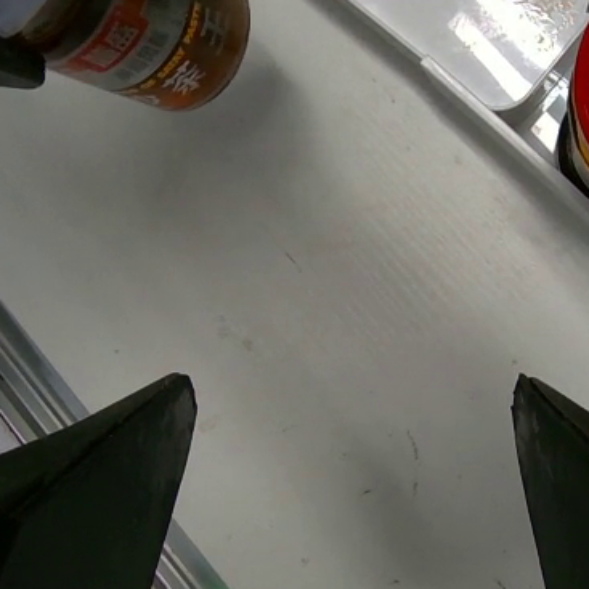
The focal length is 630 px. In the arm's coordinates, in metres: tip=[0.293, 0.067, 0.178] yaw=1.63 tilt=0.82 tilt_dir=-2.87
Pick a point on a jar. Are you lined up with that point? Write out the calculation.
Jar: pixel (130, 10)
Going straight down, the gripper lands at: (440, 325)
Error right in the picture ≈ -0.078 m
Error up in the picture ≈ 0.106 m
Picture right, in the arm's axes = (cos(yaw), sin(yaw)) = (cos(1.63), sin(1.63)) = (-0.059, 0.998)
Picture up, in the arm's axes = (-sin(yaw), cos(yaw)) = (-0.998, -0.059)
Move = error right × picture right + error up × picture up = -0.078 × (-0.059, 0.998) + 0.106 × (-0.998, -0.059) = (-0.101, -0.084) m
Target = tip + move = (0.293, 0.067) + (-0.101, -0.084) = (0.192, -0.017) m
Length of the move = √((-0.101)² + (-0.084)²) = 0.131 m
Lined up (within 0.02 m)? 0.131 ≥ 0.02, so no
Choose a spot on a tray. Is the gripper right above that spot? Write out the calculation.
Tray: pixel (477, 2)
Going straight down, the gripper lands at: (440, 325)
Error right in the picture ≈ 0.015 m
Error up in the picture ≈ 0.150 m
Picture right, in the arm's axes = (cos(yaw), sin(yaw)) = (cos(1.63), sin(1.63)) = (-0.059, 0.998)
Picture up, in the arm's axes = (-sin(yaw), cos(yaw)) = (-0.998, -0.059)
Move = error right × picture right + error up × picture up = 0.015 × (-0.059, 0.998) + 0.150 × (-0.998, -0.059) = (-0.151, 0.006) m
Target = tip + move = (0.293, 0.067) + (-0.151, 0.006) = (0.142, 0.073) m
Length of the move = √((-0.151)² + 0.006²) = 0.151 m
Lined up (within 0.02 m)? 0.151 ≥ 0.02, so no
